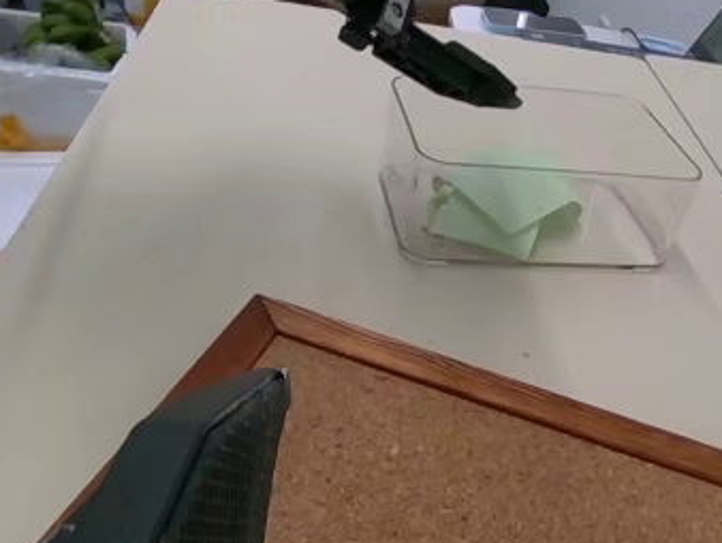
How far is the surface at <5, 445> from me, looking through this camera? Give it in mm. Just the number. 289
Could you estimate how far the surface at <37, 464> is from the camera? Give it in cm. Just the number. 28
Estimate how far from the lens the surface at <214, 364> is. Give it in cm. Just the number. 31
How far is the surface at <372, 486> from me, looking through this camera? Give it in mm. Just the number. 273
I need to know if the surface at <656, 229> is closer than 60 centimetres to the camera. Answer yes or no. yes
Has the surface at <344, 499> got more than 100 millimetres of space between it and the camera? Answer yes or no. yes
